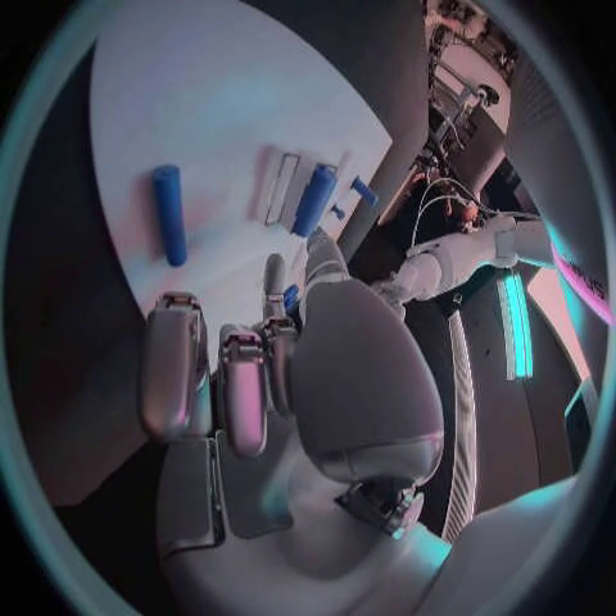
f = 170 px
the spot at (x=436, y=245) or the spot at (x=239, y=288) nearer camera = spot at (x=239, y=288)
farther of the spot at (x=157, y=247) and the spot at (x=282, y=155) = spot at (x=282, y=155)
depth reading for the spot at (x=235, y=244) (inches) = 6.0
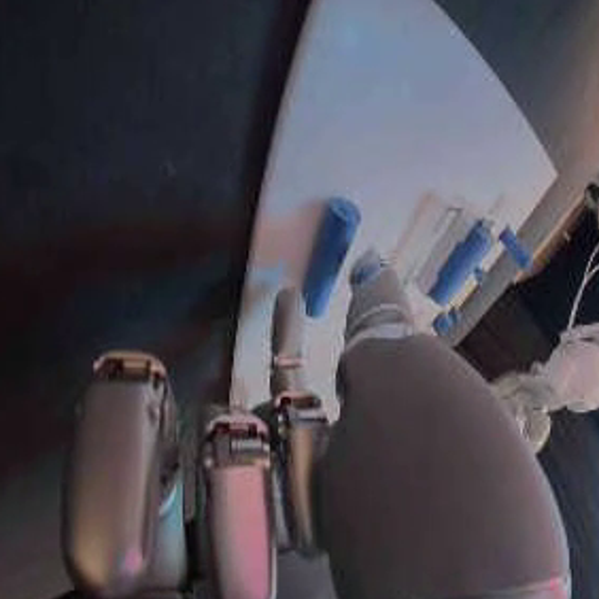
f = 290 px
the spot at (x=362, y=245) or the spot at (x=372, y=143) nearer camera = spot at (x=372, y=143)
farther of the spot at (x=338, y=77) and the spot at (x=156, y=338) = spot at (x=156, y=338)
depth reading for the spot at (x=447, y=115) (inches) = 5.0
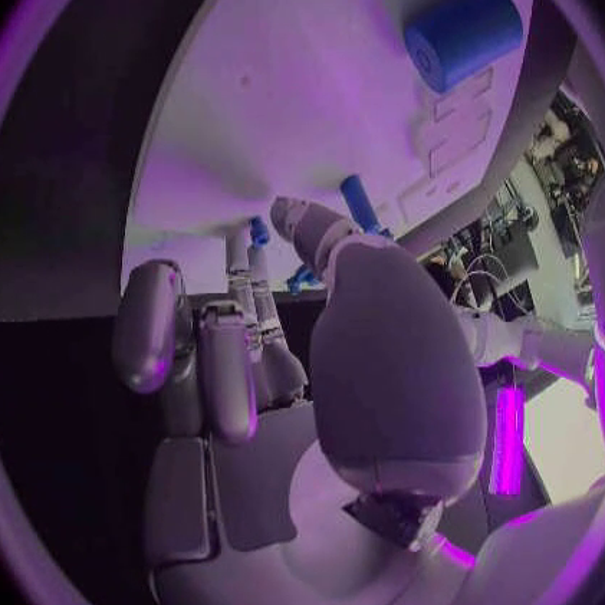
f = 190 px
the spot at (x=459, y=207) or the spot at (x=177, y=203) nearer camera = spot at (x=177, y=203)
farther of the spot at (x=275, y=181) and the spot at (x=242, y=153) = spot at (x=275, y=181)
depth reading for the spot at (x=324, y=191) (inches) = 6.0
